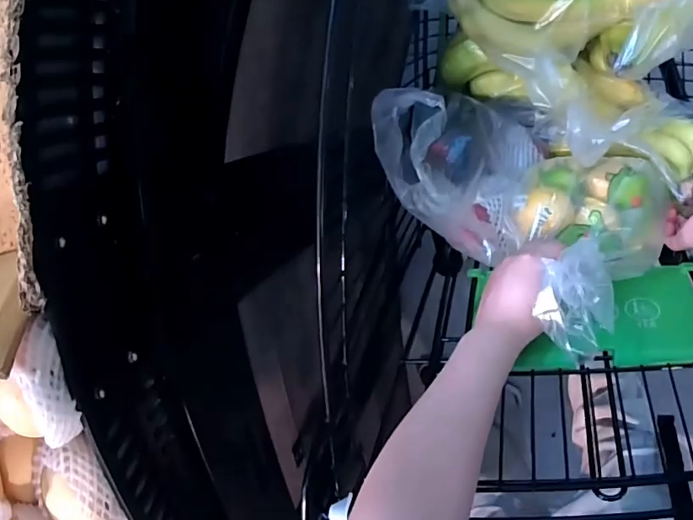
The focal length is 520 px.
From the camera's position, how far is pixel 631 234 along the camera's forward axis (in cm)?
50.3

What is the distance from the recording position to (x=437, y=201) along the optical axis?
51.1cm

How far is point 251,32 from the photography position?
48.9 centimetres

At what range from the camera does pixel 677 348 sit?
43.3cm

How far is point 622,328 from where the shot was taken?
47.5cm

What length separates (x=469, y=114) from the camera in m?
0.598

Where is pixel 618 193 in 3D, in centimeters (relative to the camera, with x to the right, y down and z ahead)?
(30.0, -8.0, 52.2)

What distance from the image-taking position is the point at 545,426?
0.800 meters

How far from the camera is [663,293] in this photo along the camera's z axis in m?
0.501

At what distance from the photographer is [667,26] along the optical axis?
449 mm
